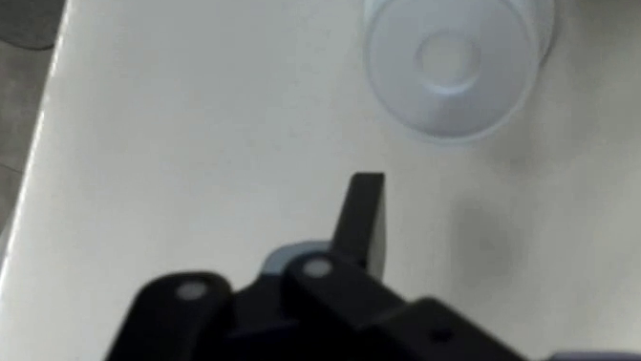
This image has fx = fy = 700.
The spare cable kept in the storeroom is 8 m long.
**Question:** What is the depth value of the spot at [81, 337]? Report lengths in cm. Answer in a sentence.
**Answer:** The picture puts the spot at [81, 337] at a depth of 25.4 cm.

**Question:** Estimate the real-world distance between the point at [454, 50] and the spot at [459, 26]. Report lengths in cm. Answer in a sentence.
**Answer:** Going straight from the point at [454, 50] to the spot at [459, 26] covers 0.5 cm.

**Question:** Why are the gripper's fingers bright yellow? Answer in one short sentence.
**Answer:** The gripper's fingers aren't yellow, they're black.

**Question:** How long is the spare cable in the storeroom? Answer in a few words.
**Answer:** 8 m

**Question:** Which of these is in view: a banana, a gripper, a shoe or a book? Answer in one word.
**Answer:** Gripper

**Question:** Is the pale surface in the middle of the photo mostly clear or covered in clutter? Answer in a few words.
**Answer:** Mostly clear

